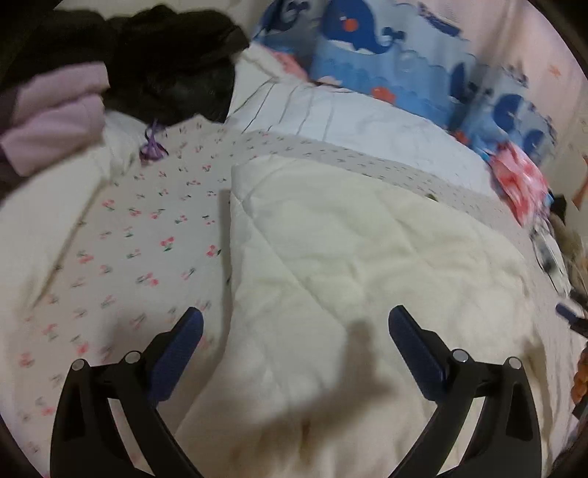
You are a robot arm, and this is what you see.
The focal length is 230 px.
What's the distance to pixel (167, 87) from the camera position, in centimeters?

Pixel (167, 87) sits 29 centimeters from the camera.

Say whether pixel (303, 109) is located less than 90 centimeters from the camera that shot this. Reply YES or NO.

YES

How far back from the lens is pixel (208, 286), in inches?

In camera coordinates, pixel (208, 286) has a depth of 7 inches.

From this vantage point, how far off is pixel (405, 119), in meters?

Measured from the camera, pixel (405, 119) is 0.54 meters away.

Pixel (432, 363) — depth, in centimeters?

From the viewpoint of this photo, pixel (432, 363) is 6 centimeters away.

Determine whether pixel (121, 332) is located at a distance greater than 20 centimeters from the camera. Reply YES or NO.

NO

